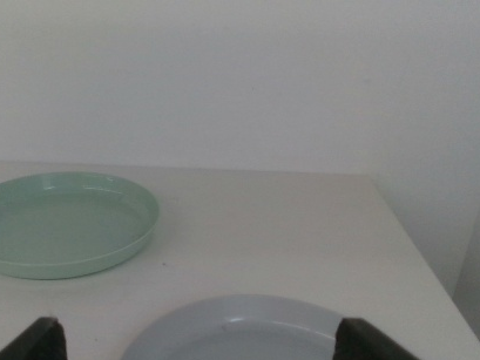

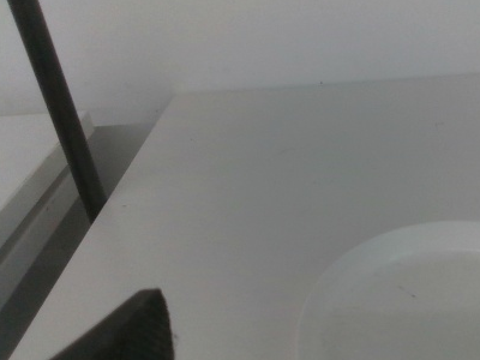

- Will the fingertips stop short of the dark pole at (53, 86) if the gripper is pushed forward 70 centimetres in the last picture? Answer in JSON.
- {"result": false}
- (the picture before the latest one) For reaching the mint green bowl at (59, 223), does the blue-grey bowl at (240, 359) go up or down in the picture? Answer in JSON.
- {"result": "up"}
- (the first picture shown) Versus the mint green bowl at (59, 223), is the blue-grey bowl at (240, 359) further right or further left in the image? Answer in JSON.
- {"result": "right"}
